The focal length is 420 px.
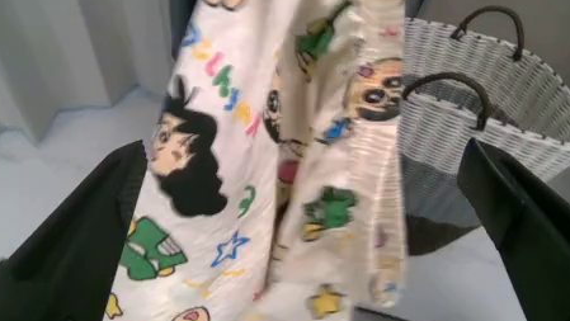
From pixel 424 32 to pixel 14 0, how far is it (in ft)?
3.171

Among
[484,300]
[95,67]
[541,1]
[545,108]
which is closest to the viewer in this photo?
[545,108]

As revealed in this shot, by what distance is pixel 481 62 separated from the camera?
936 millimetres

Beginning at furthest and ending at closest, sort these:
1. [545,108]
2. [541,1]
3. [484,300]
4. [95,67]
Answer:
[541,1] > [95,67] > [484,300] > [545,108]

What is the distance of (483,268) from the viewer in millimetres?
1034

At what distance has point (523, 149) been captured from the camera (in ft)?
2.301

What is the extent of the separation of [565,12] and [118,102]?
140.7 centimetres

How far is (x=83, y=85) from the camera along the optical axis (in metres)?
1.190

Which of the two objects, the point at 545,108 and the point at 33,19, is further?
the point at 33,19

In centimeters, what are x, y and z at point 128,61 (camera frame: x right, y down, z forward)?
(-47.4, -30.1, 124.0)

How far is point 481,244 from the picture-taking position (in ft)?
3.537

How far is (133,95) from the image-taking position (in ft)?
4.300

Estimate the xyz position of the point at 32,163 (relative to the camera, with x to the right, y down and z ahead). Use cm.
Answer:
(-69.2, 0.7, 110.3)

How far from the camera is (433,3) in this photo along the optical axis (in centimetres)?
159.6

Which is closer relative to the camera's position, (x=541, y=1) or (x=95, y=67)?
(x=95, y=67)

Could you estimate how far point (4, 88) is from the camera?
1.029 meters

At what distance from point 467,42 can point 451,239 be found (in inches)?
17.48

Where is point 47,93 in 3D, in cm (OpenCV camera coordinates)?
(-67.2, -19.1, 114.3)

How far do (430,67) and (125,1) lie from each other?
82.0 centimetres

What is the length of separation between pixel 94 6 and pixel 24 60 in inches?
8.98

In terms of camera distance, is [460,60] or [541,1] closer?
[460,60]

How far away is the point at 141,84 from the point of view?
1.320 m

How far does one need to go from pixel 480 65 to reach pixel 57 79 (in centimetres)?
110.0
